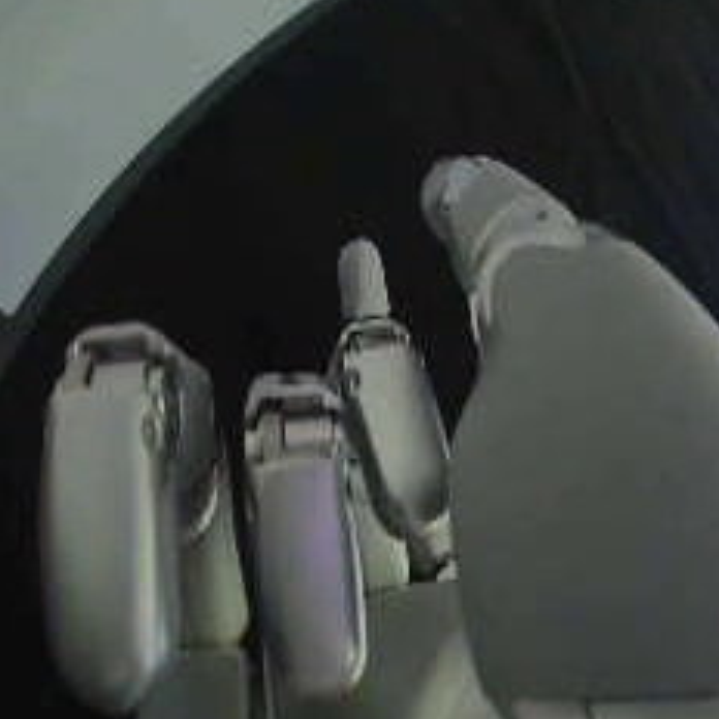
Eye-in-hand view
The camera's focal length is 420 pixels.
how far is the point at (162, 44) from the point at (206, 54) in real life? Around 3.6 cm
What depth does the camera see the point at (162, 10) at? Around 14.8 cm
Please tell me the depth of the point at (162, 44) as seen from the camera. Around 16.3 cm
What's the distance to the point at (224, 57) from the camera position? Around 20.9 cm
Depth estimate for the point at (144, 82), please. Around 17.0 cm
